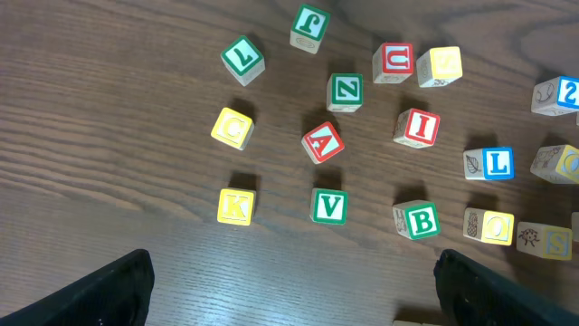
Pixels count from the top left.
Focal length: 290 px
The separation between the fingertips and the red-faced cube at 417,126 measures 22.8cm.
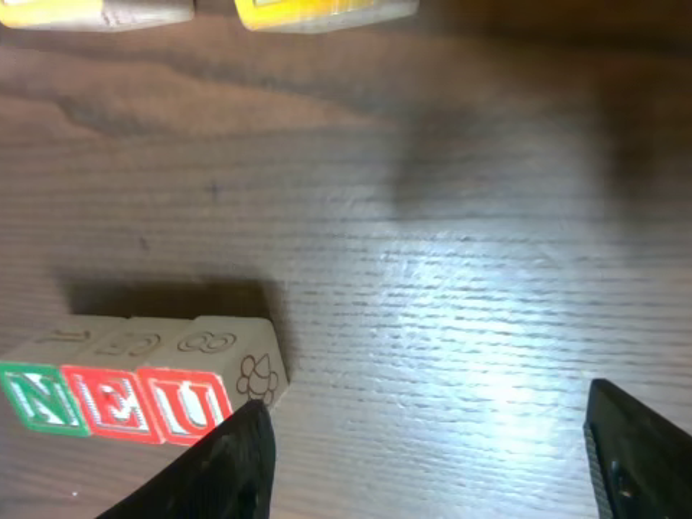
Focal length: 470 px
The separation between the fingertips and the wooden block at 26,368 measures 14.0cm.
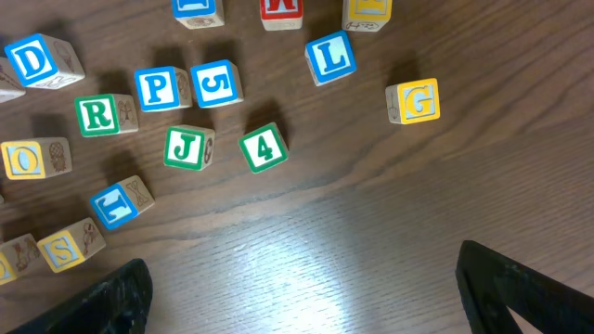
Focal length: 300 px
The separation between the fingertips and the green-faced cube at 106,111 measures 20.6cm.
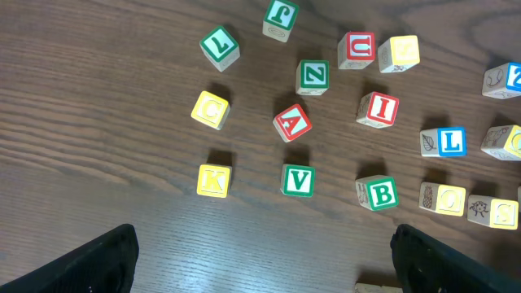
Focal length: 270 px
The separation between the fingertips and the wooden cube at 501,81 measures 34.1cm.
